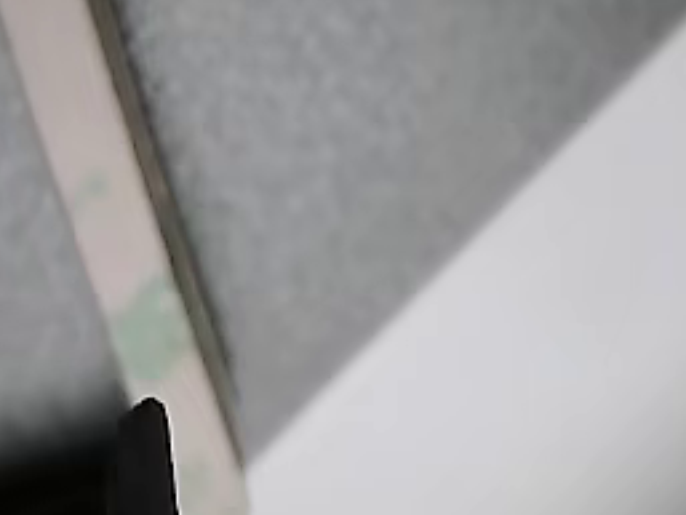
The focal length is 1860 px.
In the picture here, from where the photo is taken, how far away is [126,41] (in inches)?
9.55

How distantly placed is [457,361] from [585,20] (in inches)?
2.25

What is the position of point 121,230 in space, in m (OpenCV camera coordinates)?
(-0.029, -0.004, 0.239)

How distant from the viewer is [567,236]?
26.9 centimetres

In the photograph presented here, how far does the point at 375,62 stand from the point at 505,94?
0.019 meters

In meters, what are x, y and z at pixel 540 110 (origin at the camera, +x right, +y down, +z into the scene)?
(0.028, -0.021, 0.258)

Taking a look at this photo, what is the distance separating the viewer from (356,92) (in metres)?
0.252

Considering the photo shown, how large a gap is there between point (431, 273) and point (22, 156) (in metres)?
0.063

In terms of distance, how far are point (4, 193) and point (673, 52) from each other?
0.313ft

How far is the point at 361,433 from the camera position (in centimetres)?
28.1

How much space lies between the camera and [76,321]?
0.853 ft

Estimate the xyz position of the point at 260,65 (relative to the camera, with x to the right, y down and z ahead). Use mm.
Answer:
(-11, -26, 248)

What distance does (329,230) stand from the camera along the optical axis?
0.262 metres

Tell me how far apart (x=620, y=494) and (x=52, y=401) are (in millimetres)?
94

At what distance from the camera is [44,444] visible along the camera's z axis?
10.60 inches

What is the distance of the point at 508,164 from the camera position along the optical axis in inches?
10.29

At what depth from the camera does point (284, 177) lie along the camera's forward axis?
257mm
